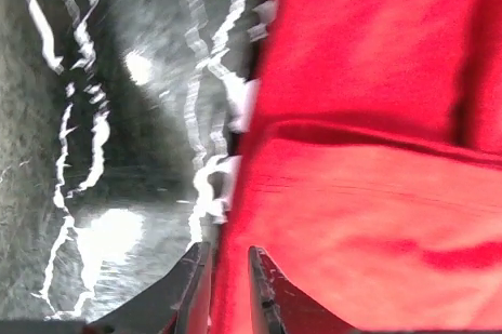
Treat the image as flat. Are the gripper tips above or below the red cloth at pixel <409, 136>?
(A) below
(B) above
(A)
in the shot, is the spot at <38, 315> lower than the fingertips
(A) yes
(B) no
(A)
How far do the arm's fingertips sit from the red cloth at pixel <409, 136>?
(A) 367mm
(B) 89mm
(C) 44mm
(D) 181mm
(B)
